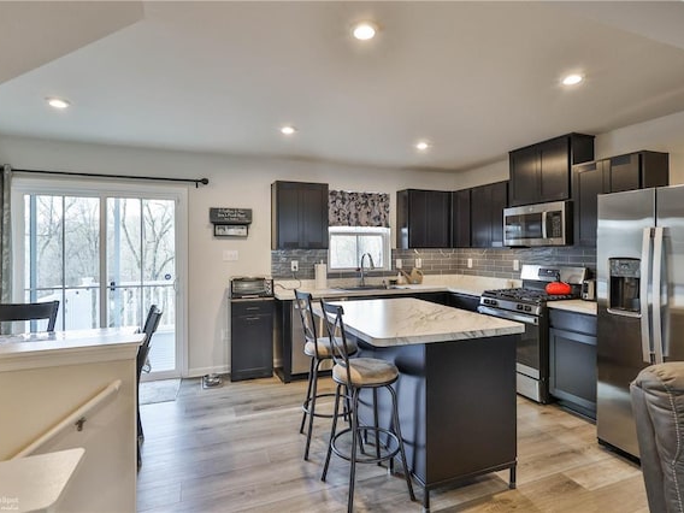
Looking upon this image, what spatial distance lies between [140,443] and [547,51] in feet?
12.0

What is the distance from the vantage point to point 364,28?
1.91m

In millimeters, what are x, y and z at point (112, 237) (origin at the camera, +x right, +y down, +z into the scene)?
(-2450, -200, 4157)

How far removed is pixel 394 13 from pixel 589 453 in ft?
9.89

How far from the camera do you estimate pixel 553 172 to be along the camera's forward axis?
373 centimetres

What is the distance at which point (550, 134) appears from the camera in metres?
3.61

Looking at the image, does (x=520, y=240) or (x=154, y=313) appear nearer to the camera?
(x=154, y=313)

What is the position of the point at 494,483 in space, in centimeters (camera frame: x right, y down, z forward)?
(91, 136, 229)

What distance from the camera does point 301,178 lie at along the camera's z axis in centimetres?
481

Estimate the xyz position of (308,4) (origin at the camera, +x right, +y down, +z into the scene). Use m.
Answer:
(-0.15, -1.14, 1.74)

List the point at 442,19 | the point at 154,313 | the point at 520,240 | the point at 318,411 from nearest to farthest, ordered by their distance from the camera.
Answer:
the point at 442,19, the point at 154,313, the point at 318,411, the point at 520,240

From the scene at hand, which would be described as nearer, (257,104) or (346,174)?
(257,104)

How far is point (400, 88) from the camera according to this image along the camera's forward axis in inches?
103

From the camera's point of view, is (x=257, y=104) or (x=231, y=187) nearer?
(x=257, y=104)

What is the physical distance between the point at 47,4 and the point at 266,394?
3.31 m

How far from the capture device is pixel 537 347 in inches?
136

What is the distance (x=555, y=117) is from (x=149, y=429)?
13.6 ft

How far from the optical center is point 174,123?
336 centimetres

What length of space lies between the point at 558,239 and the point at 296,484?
3.12 metres

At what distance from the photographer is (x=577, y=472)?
94.5 inches

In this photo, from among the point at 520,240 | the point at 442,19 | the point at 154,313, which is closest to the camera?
the point at 442,19

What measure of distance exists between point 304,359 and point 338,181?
226 cm

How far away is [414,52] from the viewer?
2144mm
